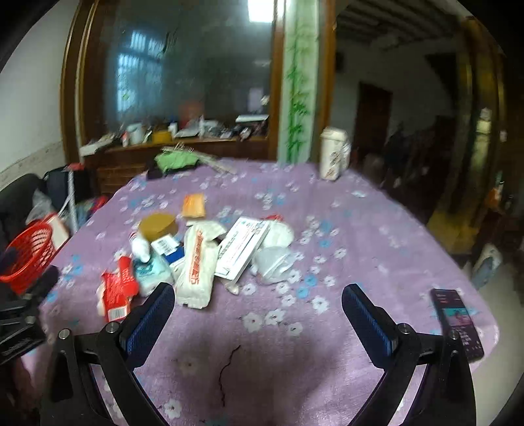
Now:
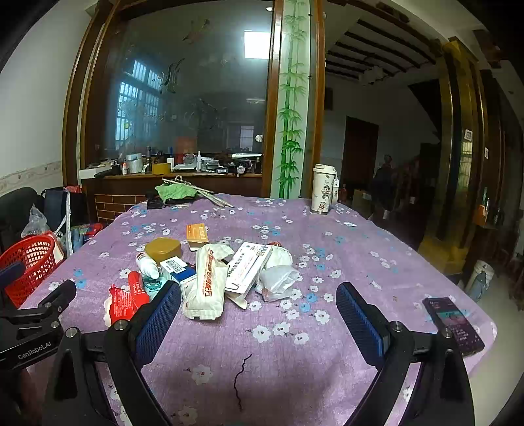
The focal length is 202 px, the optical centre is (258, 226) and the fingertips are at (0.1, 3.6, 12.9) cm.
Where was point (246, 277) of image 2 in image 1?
[238, 259]
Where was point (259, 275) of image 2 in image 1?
[254, 255]
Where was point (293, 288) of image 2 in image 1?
[291, 269]
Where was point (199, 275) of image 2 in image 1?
[187, 259]
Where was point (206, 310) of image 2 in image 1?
[193, 298]
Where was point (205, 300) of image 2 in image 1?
[191, 288]
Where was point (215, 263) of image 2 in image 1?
[205, 245]
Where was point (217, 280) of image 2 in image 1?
[206, 264]
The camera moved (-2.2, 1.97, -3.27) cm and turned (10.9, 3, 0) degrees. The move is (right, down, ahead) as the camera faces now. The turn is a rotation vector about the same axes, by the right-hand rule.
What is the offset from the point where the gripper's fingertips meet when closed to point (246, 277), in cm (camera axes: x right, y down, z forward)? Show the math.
Match in image 1: (238, 259)
Lens distortion: small
With the camera's turn undone = (238, 259) rotated by (-10.9, -3, 0) degrees = (226, 301)
Parallax in y = 301 - 277 = 24 px
Pixels from centre = 301 - 226 = 75 px
Depth = (focal length * move down - pixels from centre * move ahead) / parallax = (202 * 1.97 - 75 * (-3.27)) / 24 = (397.94 - (-245.25)) / 24 = 643.19 / 24 = 26.8 cm
Right of the camera ≈ -1.7 cm
Down from the camera ≈ 6.9 cm
From the fingertips = (right, down, depth) - fingertips = (-1.7, 6.9, 26.8) - (0.1, 3.6, 12.9) = (-1.8, 3.3, 13.9) cm
Would closing now pinch that exact spot? no
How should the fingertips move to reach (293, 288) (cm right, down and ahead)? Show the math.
Match in image 1: (291, 269)
Lens distortion: too large to triangulate
Estimated depth ≈ 32.1 cm
Right of the camera ≈ 5.8 cm
Down from the camera ≈ 10.3 cm
From the fingertips = (right, down, depth) - fingertips = (5.8, 10.3, 32.1) - (0.1, 3.6, 12.9) = (5.7, 6.7, 19.2) cm
Would closing now pinch that exact spot? no
